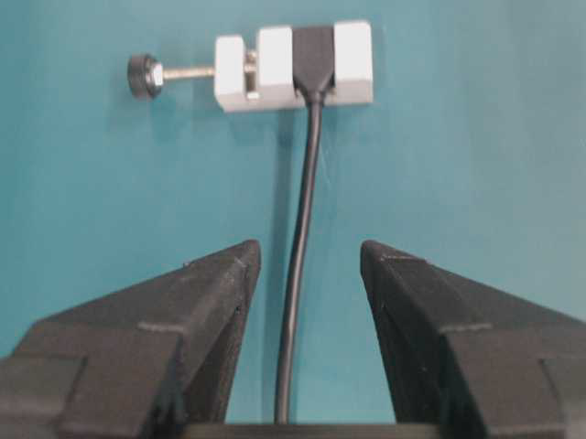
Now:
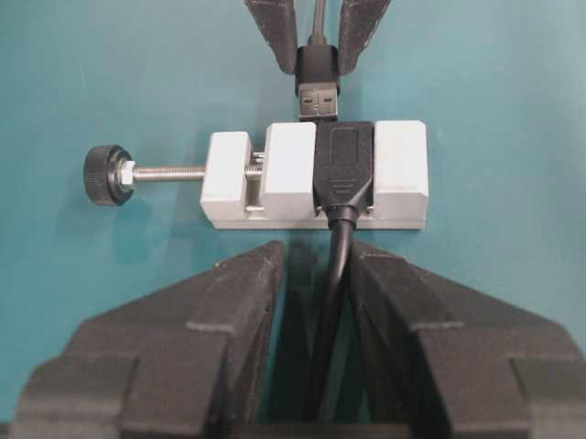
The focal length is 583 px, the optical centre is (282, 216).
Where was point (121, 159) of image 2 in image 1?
[153, 64]
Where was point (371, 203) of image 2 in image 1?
[334, 86]
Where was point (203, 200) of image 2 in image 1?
[216, 93]
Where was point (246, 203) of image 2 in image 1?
[247, 93]
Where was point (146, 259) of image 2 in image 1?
[178, 136]
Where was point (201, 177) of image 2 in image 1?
[212, 75]
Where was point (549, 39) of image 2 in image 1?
out of view
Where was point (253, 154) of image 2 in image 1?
[248, 54]
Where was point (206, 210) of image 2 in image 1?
[218, 100]
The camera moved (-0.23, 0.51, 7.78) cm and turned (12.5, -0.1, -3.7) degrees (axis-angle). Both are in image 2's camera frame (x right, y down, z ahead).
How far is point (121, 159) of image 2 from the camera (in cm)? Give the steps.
Same point in image 1: (153, 64)
Lens distortion: small
Corrected for the turn = (153, 64) rotated by (-12.5, 0.1, 3.7) degrees = (164, 187)
Shift in x = 164 - 121 = 43 px
Pixels from centre = 164 - 282 = -118 px
Depth = (focal length × move right - pixels from centre × move ahead) / shift = (583 × (-0.23) - (-118) × 7.78) / 43 = (-134.09 - (-918.04)) / 43 = 783.95 / 43 = 18.2 cm
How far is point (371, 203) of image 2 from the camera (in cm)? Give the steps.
Same point in image 1: (334, 86)
Lens distortion: small
Corrected for the turn = (334, 86) rotated by (-12.5, 0.1, 3.7) degrees = (338, 219)
Shift in x = 338 - 371 = -33 px
Pixels from centre = 338 - 282 = 56 px
Depth = (focal length × move right - pixels from centre × move ahead) / shift = (583 × (-0.23) - 56 × 7.78) / (-33) = (-134.09 - 435.68) / (-33) = -569.77 / (-33) = 17.3 cm
